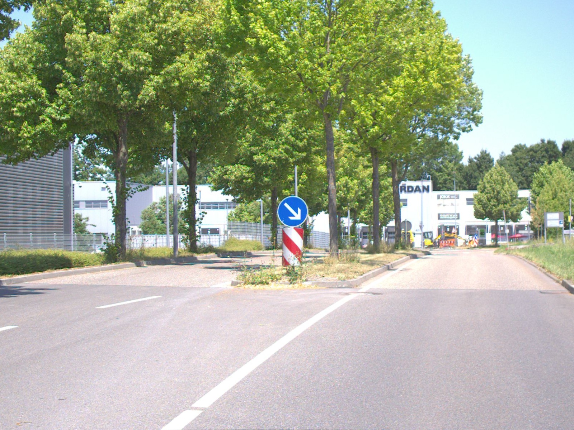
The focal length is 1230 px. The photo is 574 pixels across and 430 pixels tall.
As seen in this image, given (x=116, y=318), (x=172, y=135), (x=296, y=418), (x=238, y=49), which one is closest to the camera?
(x=296, y=418)

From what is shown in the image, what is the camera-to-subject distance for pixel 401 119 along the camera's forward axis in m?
41.7

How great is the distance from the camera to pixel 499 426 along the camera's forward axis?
338 inches

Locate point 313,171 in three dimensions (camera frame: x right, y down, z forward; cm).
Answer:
(150, -243, 6963)

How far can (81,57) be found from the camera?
102ft

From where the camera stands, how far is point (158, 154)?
1667 inches

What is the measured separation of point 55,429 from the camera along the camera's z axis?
7.85 meters

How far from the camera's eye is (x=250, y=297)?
19889mm

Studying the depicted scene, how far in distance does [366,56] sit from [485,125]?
29.2m

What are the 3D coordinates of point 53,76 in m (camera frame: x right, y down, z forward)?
(-6.49, -3.81, 34.00)

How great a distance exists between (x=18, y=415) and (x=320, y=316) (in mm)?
8113

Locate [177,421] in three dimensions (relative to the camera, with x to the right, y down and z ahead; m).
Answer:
(-0.74, 1.38, 8.28)

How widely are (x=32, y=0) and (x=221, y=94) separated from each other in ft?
49.4

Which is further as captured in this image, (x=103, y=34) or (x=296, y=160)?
(x=296, y=160)

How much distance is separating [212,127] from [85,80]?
9.86 metres

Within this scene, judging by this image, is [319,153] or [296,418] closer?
[296,418]

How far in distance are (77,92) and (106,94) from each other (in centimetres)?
143

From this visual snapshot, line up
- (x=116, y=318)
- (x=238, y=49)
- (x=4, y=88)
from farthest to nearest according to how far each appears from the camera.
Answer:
1. (x=4, y=88)
2. (x=238, y=49)
3. (x=116, y=318)

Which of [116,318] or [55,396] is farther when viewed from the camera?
[116,318]

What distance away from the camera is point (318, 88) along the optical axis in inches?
1197

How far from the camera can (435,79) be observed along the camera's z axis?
140 feet

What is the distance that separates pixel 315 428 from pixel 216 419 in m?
0.69

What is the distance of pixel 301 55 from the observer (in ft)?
93.4
